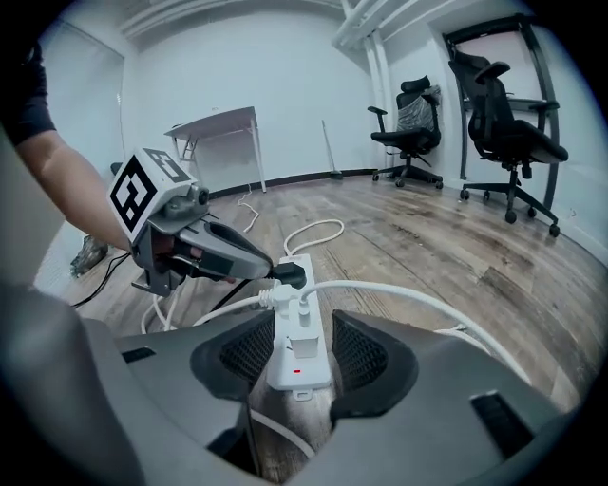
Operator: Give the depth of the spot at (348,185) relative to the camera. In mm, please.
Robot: 1189 mm
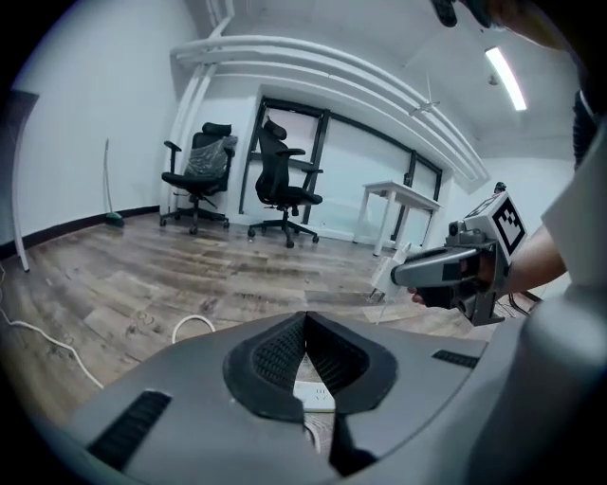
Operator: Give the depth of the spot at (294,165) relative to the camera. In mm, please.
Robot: 1897 mm
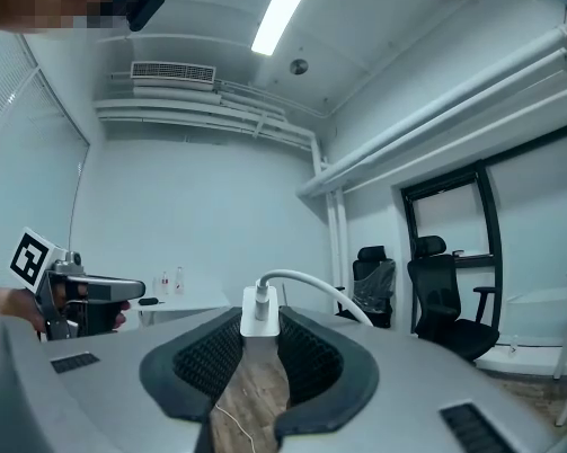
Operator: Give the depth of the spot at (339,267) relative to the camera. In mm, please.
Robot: 2252 mm
